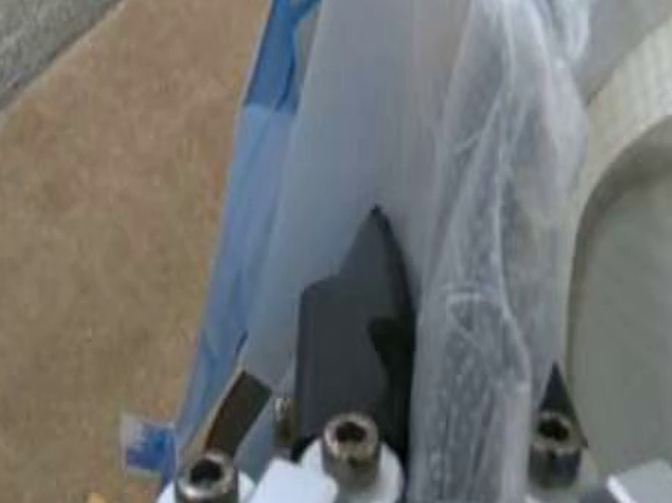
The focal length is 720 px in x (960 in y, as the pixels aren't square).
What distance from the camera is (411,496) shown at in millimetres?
99

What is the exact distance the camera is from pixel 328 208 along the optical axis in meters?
0.147

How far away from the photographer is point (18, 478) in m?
0.485

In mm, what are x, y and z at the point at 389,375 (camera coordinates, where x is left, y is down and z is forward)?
(-9, 15, 113)

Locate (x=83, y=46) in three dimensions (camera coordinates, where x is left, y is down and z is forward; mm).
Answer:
(234, -143, 674)

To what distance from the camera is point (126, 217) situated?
1.991 feet

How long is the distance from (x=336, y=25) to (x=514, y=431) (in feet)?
0.226

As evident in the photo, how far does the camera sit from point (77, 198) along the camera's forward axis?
1.964ft

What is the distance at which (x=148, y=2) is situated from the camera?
28.61 inches

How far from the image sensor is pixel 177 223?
619 mm

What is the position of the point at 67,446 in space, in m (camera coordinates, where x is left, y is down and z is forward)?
(0.189, 0.104, 0.507)

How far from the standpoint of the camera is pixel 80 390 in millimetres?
528

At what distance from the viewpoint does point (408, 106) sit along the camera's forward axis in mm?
125
